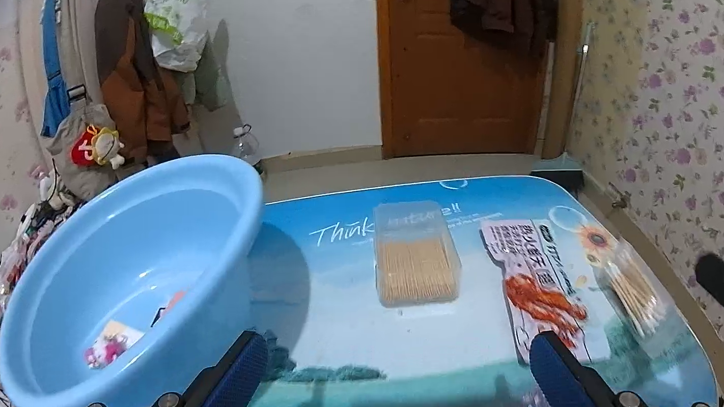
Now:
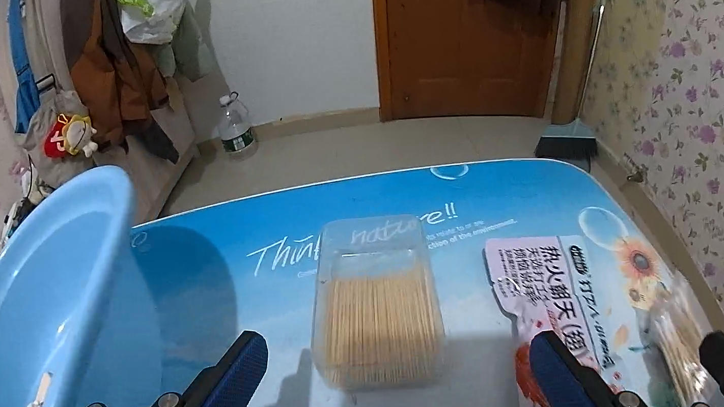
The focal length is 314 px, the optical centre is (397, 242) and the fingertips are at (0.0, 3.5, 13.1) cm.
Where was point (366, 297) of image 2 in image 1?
[405, 253]
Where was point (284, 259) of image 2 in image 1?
[340, 236]
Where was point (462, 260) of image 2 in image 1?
[465, 234]
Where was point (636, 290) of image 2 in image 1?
[592, 255]
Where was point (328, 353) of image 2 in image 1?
[383, 283]
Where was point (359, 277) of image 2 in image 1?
[399, 242]
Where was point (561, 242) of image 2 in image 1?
[533, 223]
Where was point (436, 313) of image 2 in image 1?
[454, 261]
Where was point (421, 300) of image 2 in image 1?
[442, 254]
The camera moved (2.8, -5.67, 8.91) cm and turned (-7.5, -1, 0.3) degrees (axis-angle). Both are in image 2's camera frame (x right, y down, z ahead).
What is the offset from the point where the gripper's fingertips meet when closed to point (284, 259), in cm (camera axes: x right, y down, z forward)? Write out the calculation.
Match in image 1: (340, 236)
Lens distortion: small
Without the rotation = (340, 236) rotated by (7.5, 1, -0.3) degrees = (345, 195)
Parallax in y = 195 - 259 = -64 px
Pixels from centre = 195 - 242 = -47 px
Depth = (focal length · move down - pixels from centre · move ahead) / parallax = (314 · (-5.67) - (-47) · 8.91) / (-64) = (-1780.38 - (-418.77)) / (-64) = -1361.61 / (-64) = 21.3 cm
Right of the camera ≈ -8.0 cm
Down from the camera ≈ 1.2 cm
From the fingertips = (right, down, depth) - fingertips = (-8.0, 1.2, 21.3) - (0.0, 3.5, 13.1) = (-8.0, -2.3, 8.2) cm
Between the fingers? no
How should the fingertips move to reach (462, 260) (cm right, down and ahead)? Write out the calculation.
Match in image 1: (465, 234)
Lens distortion: small
Without the rotation = (465, 234) rotated by (7.5, 1, -0.3) degrees = (471, 192)
Parallax in y = 192 - 260 = -68 px
Pixels from centre = 192 - 242 = -50 px
Depth = (focal length · move down - pixels from centre · move ahead) / parallax = (314 · (-5.67) - (-50) · 8.91) / (-68) = (-1780.38 - (-445.5)) / (-68) = -1334.88 / (-68) = 19.6 cm
Right of the camera = (x - centre x) · depth / focal length = (462 - 397) · 19.6 / 314 = 4.1 cm
Down from the camera = (y - centre y) · depth / focal length = (260 - 242) · 19.6 / 314 = 1.1 cm
From the fingertips = (right, down, depth) - fingertips = (4.1, 1.1, 19.6) - (0.0, 3.5, 13.1) = (4.1, -2.4, 6.5) cm
Between the fingers? no
